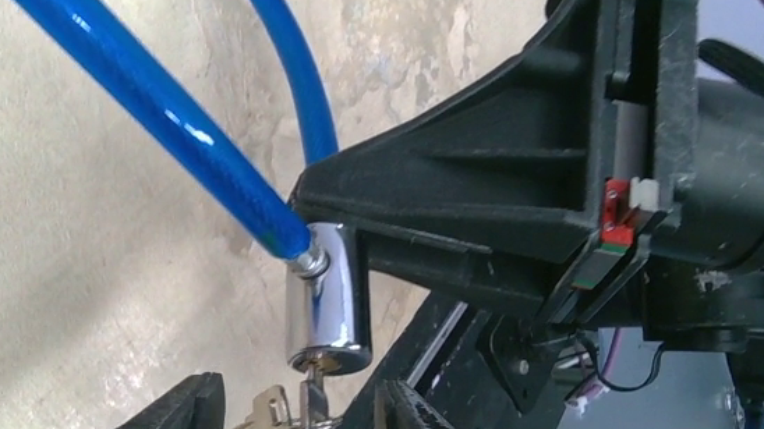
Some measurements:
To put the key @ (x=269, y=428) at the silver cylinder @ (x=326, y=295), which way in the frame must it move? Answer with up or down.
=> up
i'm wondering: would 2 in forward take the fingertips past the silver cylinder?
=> yes
